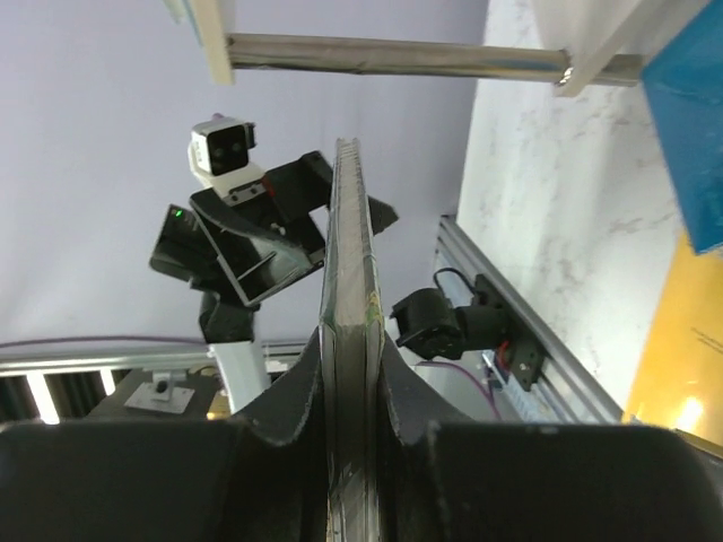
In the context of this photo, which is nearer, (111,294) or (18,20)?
(18,20)

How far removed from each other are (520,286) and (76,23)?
73.3cm

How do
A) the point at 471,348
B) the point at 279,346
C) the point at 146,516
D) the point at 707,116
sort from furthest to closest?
1. the point at 279,346
2. the point at 471,348
3. the point at 707,116
4. the point at 146,516

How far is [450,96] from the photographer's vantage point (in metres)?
0.766

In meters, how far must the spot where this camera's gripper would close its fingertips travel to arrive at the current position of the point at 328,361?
0.045

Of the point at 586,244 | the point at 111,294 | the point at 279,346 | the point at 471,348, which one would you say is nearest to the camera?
the point at 586,244

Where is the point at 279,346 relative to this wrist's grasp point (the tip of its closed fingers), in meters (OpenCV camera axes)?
(-0.172, 0.141, 0.812)

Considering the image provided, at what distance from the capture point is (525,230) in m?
0.560

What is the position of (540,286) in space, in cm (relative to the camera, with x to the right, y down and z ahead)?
(21.9, 1.7, 53.2)

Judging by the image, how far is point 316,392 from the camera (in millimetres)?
90

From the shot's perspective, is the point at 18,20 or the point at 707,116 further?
the point at 18,20

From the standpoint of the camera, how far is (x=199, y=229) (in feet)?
1.400

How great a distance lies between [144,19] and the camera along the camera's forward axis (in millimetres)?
646

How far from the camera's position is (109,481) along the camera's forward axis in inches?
1.23

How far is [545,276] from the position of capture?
1.705 feet

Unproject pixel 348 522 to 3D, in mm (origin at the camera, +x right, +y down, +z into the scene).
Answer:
(-3, 63, 109)

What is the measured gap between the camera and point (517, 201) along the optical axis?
576 millimetres

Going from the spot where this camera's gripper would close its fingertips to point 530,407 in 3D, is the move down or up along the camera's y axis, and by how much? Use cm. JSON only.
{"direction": "down", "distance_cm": 15.0}

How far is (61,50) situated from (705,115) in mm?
793

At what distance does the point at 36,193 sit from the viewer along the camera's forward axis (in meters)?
0.738

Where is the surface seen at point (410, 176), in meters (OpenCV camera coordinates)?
(0.096, -0.178, 0.826)

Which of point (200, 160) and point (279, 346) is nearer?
point (200, 160)

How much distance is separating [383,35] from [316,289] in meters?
0.484

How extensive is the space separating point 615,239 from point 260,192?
0.327 m

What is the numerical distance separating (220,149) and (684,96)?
1.141 feet

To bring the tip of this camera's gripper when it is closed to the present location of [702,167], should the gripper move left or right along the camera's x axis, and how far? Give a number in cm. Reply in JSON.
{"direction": "right", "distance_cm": 21.7}

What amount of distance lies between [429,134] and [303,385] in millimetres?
763
